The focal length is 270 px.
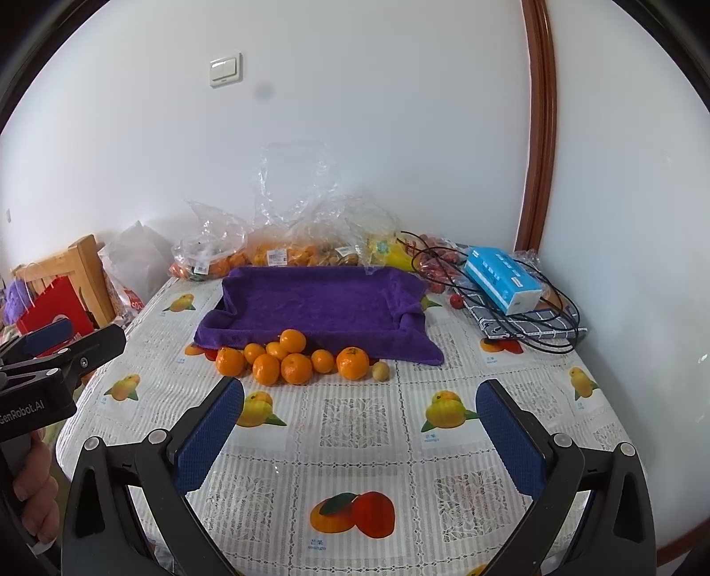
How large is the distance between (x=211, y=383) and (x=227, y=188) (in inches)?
20.52

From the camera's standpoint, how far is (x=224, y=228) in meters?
0.495

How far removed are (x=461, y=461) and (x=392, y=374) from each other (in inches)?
6.10

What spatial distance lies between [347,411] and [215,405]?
0.837 ft

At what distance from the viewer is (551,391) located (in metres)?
0.313

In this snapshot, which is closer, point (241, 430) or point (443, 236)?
point (241, 430)

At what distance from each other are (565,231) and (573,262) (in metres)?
0.083

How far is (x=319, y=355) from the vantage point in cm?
36.0

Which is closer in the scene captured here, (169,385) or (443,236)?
(169,385)

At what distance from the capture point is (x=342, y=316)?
468mm

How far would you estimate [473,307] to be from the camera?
46.7 centimetres

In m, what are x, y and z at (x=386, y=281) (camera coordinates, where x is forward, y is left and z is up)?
(0.534, -0.050, 0.040)

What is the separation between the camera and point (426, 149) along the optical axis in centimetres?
57.4

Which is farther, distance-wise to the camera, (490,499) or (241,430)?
(241,430)

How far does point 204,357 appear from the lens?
0.380 meters

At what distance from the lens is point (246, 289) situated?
0.520m

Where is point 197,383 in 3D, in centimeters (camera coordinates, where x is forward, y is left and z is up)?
(33.5, 23.9, -12.0)

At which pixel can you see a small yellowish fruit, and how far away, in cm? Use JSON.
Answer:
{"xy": [380, 370], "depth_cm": 35.2}
